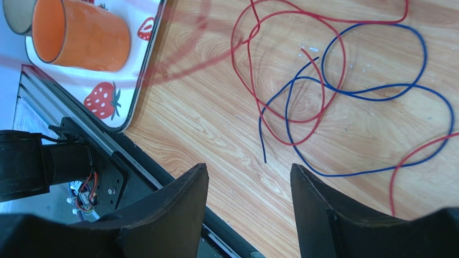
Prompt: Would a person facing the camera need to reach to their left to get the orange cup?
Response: no

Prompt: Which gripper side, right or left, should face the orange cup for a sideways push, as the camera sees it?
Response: left

